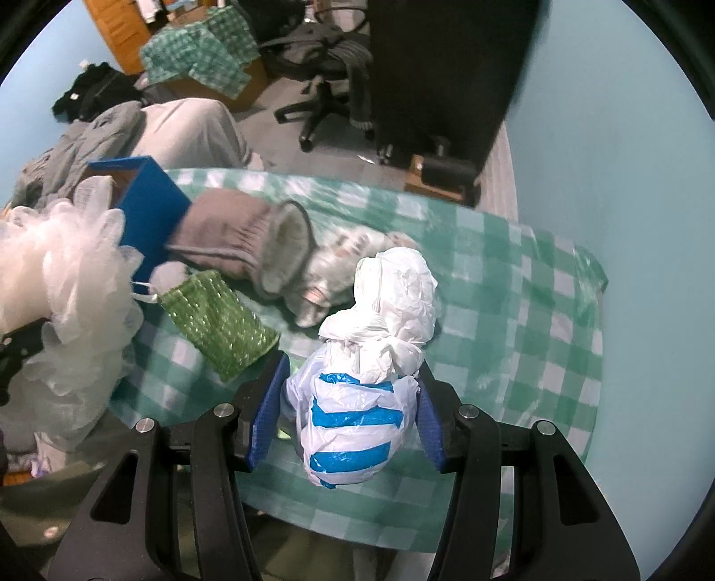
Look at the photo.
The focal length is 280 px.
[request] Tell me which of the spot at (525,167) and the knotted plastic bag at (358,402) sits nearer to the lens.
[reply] The knotted plastic bag at (358,402)
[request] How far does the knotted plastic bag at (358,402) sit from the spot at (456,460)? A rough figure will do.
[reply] Around 36 mm
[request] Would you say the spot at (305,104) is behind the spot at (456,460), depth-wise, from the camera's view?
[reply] Yes
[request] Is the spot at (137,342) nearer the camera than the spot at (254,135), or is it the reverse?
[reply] The spot at (137,342)
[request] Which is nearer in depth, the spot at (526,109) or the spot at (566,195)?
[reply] The spot at (566,195)
